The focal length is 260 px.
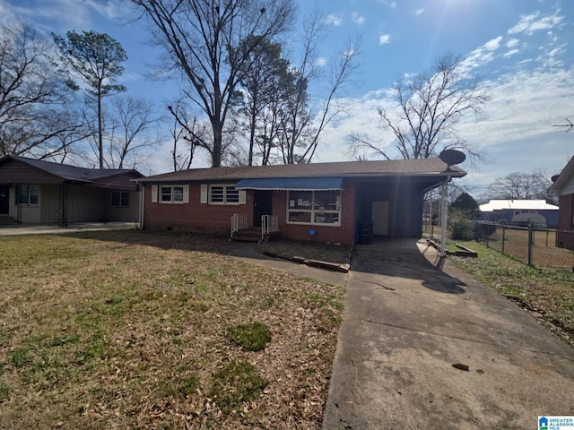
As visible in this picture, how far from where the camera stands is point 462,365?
293 centimetres

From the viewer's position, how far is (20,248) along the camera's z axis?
8.20 meters

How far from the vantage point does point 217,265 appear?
7031 millimetres

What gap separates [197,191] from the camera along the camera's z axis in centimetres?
1346

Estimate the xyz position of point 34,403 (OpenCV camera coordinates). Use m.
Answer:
(-2.12, 1.58, 2.16)

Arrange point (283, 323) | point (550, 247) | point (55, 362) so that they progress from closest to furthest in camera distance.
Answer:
point (55, 362) → point (283, 323) → point (550, 247)

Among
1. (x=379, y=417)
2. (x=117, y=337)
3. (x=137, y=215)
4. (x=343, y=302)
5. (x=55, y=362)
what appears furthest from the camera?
(x=137, y=215)

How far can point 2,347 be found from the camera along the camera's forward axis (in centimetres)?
292

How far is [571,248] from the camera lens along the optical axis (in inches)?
471

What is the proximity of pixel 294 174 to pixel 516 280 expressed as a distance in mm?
8369

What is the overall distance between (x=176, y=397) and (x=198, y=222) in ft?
38.6

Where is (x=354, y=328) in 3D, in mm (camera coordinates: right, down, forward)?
(1001, 1677, 3803)

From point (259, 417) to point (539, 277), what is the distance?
8313 millimetres

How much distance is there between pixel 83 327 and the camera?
11.1 feet

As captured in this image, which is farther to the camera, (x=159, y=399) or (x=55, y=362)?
(x=55, y=362)

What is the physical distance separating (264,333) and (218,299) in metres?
1.41

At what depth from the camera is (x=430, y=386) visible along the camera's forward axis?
2564mm

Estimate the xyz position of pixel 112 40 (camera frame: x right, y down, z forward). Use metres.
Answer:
(-17.02, -17.02, 25.09)

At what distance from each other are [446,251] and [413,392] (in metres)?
9.31

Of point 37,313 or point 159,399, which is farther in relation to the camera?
point 37,313

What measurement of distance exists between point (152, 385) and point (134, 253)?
6852mm

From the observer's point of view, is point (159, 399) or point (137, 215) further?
point (137, 215)

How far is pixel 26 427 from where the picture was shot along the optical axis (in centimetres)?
193
